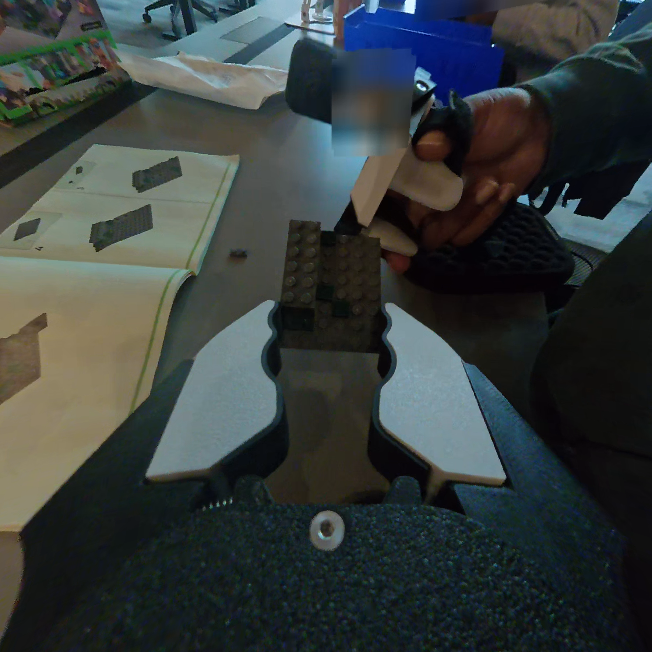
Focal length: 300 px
Less than 0.3 metres between the lens and the spot at pixel <107, 311>?
[1] Yes
[2] No

1

The spot at pixel <263, 116> from the spot at pixel <307, 147>, distance?
[1] 0.035 metres
[2] 0.106 metres
[3] 0.051 metres
[4] 0.073 metres

2

Find which of the spot at pixel <263, 116> and the spot at pixel <279, 609> lies farther from the camera.
[1] the spot at pixel <279, 609>
[2] the spot at pixel <263, 116>

2

Between the spot at pixel <227, 166> and the spot at pixel <0, 405>, which is nearer the lens?
[1] the spot at pixel <0, 405>
[2] the spot at pixel <227, 166>

1

What depth would a depth sensor at the camera report for the spot at pixel <3, 30>?
[1] 0.166 metres
[2] 0.240 metres
[3] 0.346 metres
[4] 0.115 metres

3

If you stretched a string from the spot at pixel <227, 166> straight to the spot at pixel <279, 609>, how long would it be?
[1] 0.588 metres
[2] 0.838 metres
[3] 0.413 metres
[4] 1.195 metres

3

What distance is the spot at pixel <307, 147> from the camera at?
[1] 0.405 metres
[2] 0.632 metres

1

